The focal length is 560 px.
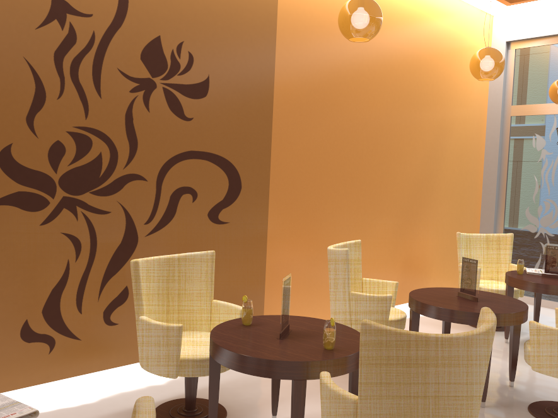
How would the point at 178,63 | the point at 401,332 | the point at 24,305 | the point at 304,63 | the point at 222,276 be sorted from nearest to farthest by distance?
the point at 401,332
the point at 24,305
the point at 178,63
the point at 222,276
the point at 304,63

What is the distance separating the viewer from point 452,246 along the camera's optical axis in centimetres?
735

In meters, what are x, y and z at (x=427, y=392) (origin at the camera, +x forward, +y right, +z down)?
(2.20, 0.58, 0.72)

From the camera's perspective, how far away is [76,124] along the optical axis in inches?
149

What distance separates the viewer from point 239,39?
468cm

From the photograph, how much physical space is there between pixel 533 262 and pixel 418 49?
3.22 meters

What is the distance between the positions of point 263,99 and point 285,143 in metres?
0.48

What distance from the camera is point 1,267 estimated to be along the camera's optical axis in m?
3.52

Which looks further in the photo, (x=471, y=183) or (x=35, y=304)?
(x=471, y=183)

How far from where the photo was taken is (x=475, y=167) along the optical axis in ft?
24.9

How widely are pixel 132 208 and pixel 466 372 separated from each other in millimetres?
2699

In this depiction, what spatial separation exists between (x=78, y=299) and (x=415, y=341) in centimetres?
258

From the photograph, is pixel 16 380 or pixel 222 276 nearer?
pixel 16 380

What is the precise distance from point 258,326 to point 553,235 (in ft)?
17.6

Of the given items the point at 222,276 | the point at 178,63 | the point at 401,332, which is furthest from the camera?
the point at 222,276

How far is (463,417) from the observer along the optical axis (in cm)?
229

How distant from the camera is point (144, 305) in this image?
11.8ft

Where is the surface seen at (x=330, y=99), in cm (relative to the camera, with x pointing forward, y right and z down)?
(550, 51, -108)

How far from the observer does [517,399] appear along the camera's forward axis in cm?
414

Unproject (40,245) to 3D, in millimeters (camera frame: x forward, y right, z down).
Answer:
(3680, -1569, 238)

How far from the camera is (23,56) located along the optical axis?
3.51m

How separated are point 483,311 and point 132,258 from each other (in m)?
2.58

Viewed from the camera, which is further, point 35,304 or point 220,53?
point 220,53
